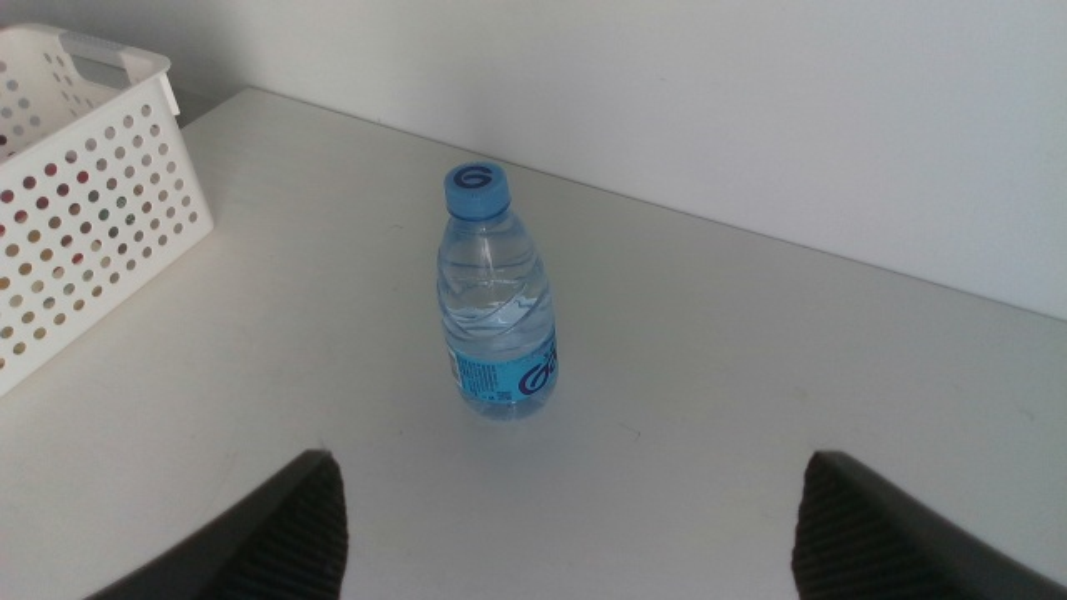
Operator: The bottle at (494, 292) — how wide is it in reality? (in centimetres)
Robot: 6.0 centimetres
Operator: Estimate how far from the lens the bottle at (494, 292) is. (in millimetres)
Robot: 394 millimetres
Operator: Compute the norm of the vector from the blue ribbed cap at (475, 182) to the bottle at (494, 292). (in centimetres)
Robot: 6.0 centimetres
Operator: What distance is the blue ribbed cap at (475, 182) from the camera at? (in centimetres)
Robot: 36.7 centimetres
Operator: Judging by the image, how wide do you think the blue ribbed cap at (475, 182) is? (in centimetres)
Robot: 3.0 centimetres
